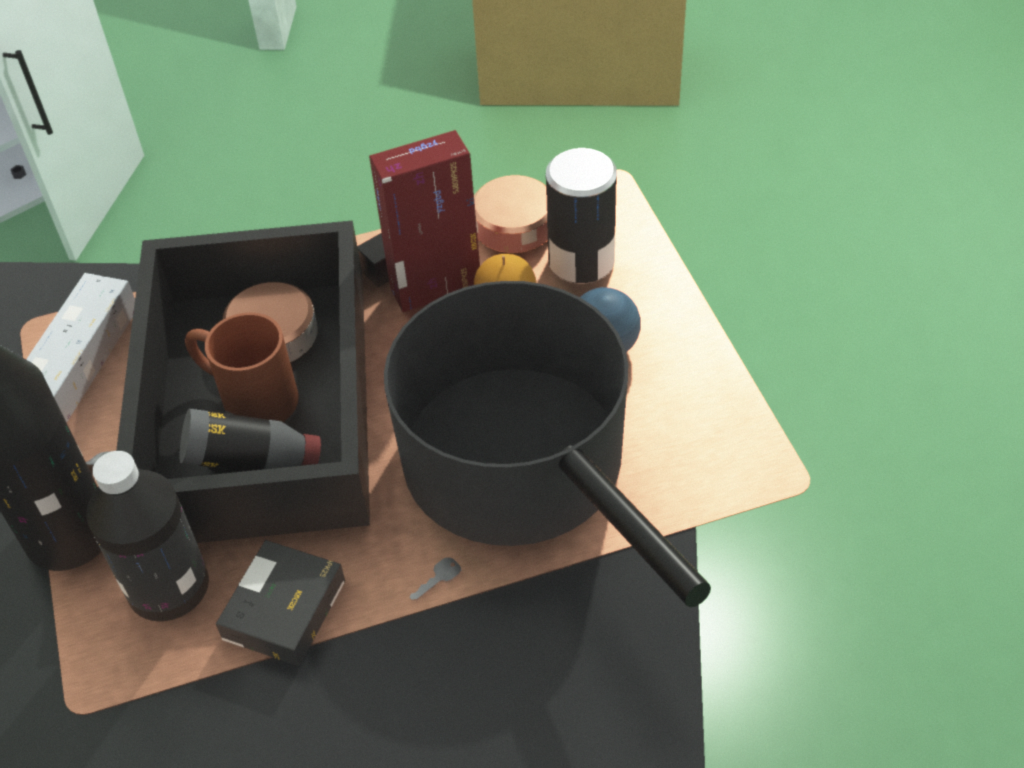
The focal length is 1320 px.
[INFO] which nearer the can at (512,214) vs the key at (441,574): key
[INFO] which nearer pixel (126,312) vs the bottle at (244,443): bottle at (244,443)
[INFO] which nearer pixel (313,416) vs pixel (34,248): pixel (313,416)
